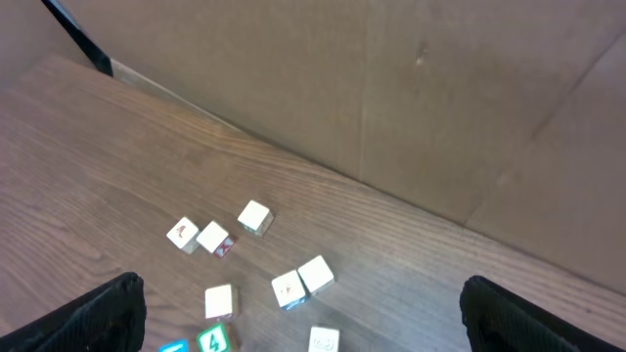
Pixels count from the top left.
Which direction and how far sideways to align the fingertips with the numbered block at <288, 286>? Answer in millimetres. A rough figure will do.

left: 26

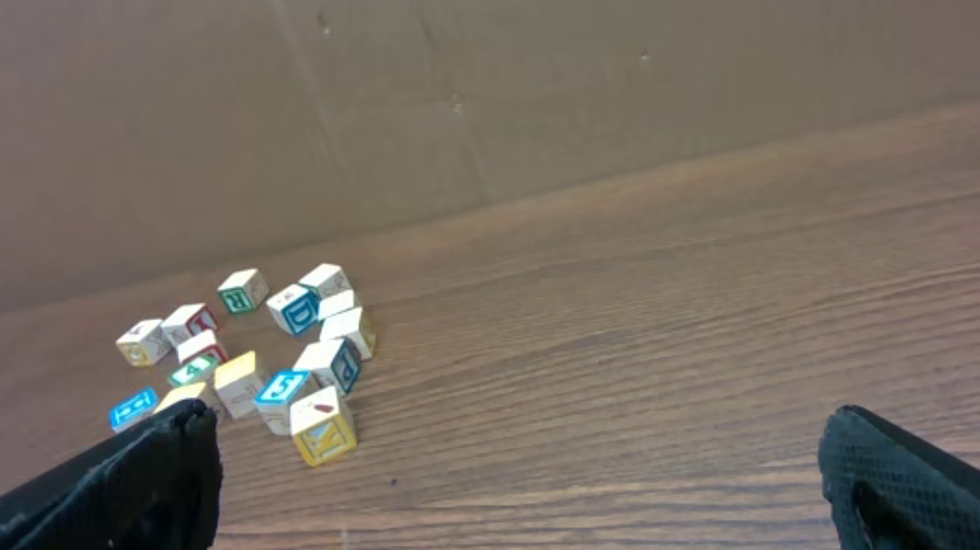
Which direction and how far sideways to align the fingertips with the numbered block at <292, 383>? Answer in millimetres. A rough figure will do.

left: 164

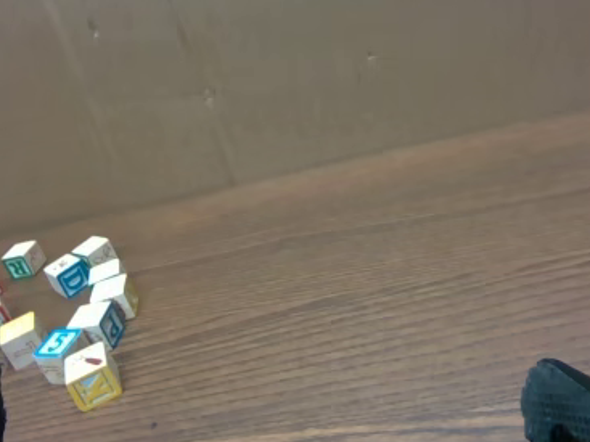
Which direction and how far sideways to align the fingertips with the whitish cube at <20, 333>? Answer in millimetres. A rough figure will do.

left: 214

